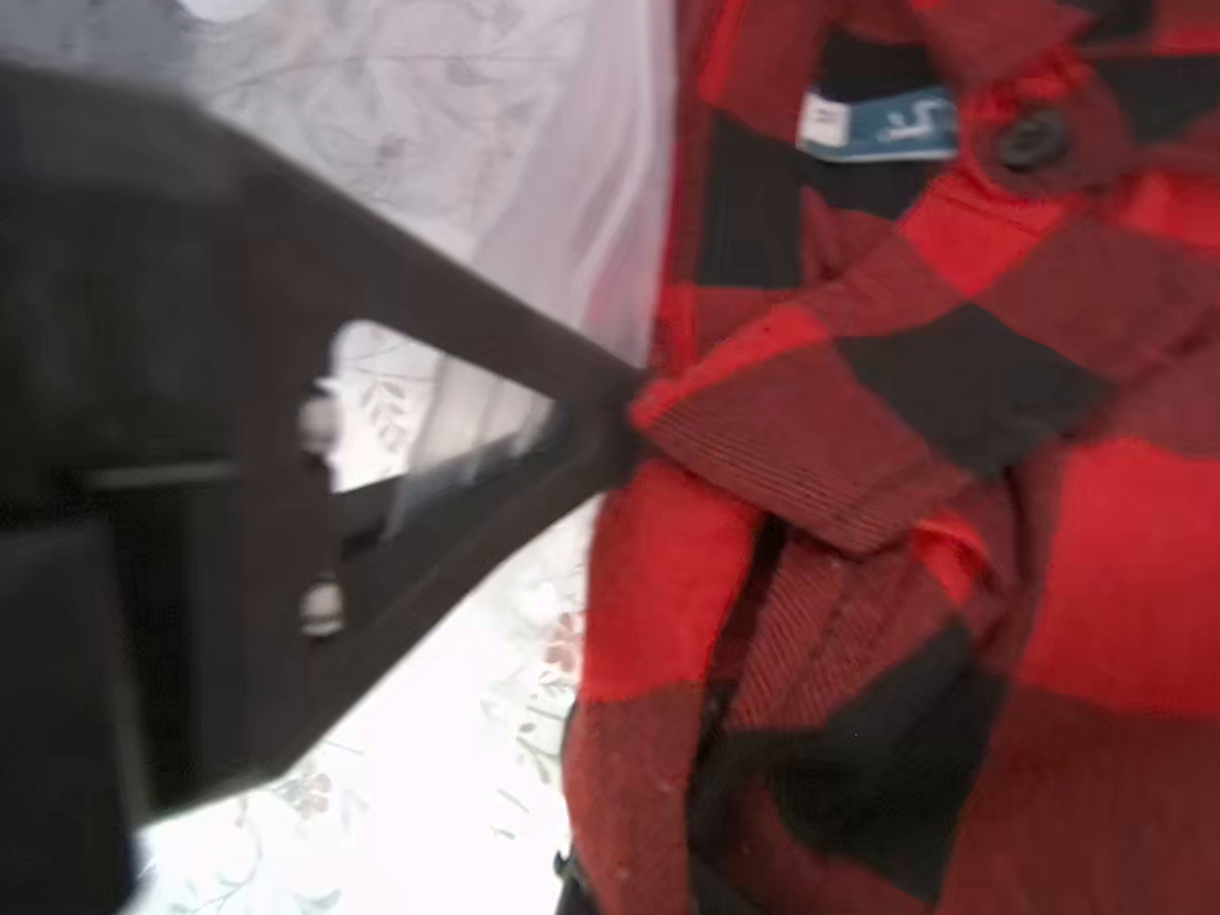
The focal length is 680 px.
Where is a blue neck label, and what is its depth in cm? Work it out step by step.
Pixel: (899, 128)
Edge pixels: (799, 128), (956, 122)
Size in pixels = sqrt((956 - 799)**2 + (128 - 122)**2) = 157 px
True size ~ 3.4 cm
Distance from the camera = focal length * true size / size in pixels = 680 * 3.4 / 157 = 14.7 cm
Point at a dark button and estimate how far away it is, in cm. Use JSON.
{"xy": [1034, 140], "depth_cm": 13.2}
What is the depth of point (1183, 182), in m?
0.128
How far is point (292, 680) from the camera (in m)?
0.078
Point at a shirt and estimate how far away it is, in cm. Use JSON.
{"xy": [1088, 735], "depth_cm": 11.5}
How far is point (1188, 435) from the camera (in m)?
0.116
